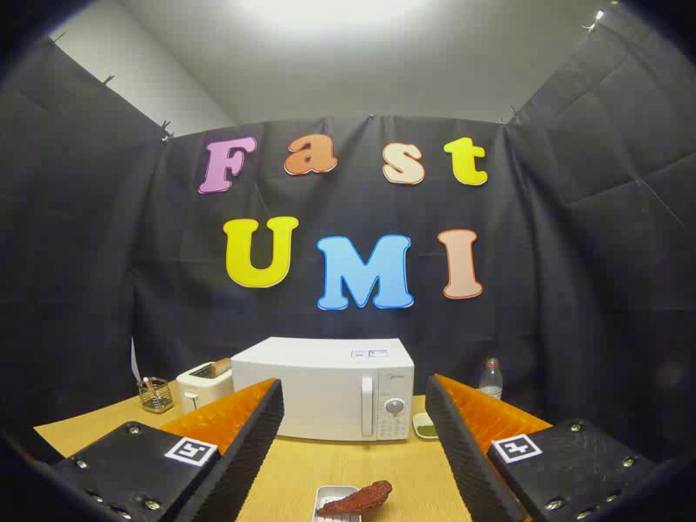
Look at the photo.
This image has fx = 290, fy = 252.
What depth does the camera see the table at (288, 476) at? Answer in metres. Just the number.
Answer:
0.374
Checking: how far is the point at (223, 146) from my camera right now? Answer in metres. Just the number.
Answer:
1.164
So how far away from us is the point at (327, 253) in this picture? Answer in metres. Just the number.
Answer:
1.033
